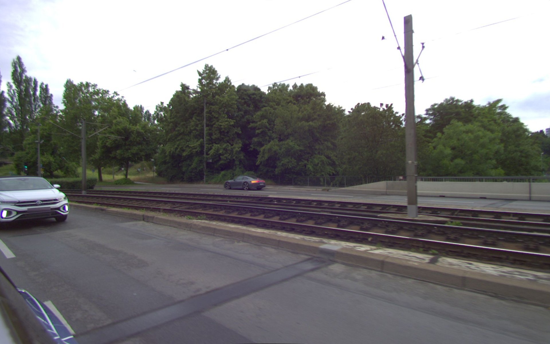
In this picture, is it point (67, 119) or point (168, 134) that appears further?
point (67, 119)

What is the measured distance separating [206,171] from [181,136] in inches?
240

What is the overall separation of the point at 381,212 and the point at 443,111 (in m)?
23.9

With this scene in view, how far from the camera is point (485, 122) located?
28.1 meters

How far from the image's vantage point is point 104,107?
4724 centimetres

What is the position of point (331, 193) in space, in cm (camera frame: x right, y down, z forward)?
(476, 166, 2224)

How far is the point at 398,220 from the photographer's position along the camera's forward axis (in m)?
7.97

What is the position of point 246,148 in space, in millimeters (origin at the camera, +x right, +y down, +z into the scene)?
(-3621, -3280, 43314)

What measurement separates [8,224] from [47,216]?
114 cm

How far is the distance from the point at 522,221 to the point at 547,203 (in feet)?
23.4

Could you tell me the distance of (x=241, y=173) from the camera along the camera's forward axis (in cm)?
3581

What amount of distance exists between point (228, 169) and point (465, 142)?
2629cm

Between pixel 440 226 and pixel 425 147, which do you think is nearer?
pixel 440 226

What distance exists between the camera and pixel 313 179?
98.3ft

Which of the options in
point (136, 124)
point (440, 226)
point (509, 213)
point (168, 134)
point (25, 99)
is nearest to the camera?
point (440, 226)

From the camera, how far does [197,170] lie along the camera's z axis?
35.6 meters

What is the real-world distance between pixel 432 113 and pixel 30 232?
33.8 m

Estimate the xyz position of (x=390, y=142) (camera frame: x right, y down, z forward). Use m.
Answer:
(10.67, -2.48, 25.40)

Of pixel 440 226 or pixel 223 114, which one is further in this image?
pixel 223 114

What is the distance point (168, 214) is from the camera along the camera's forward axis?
10654 millimetres

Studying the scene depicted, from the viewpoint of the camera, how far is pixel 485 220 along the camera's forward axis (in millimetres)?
8133

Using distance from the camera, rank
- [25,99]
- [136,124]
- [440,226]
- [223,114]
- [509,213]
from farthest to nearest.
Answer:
[25,99], [136,124], [223,114], [509,213], [440,226]

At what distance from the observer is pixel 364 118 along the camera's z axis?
22.9 m
